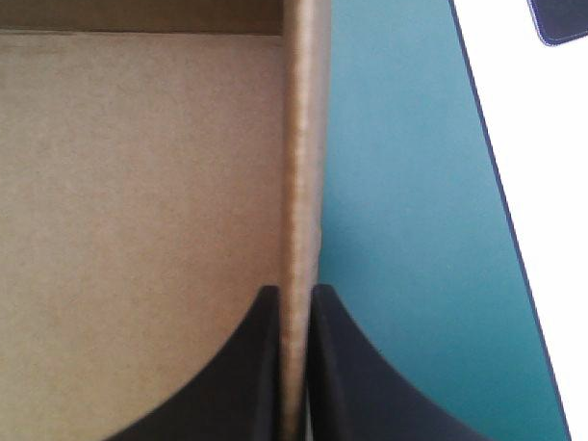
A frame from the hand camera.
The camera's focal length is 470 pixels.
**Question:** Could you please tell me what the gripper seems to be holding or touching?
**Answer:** The dark gripper fingers appear to be at the edge of a brown cardboard panel.

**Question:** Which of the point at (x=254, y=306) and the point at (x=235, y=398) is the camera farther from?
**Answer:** the point at (x=254, y=306)

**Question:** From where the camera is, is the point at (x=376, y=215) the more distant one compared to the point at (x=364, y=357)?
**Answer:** yes

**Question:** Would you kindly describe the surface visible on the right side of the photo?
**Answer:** It is a flat teal surface with a thin dark border, next to a bright white area.

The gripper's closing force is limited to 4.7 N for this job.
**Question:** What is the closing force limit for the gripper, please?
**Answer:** 4.7 N

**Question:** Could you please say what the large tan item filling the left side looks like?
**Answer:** It looks like part of a cardboard box, seen very close up.

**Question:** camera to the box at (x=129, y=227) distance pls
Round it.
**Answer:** ~0.19 metres

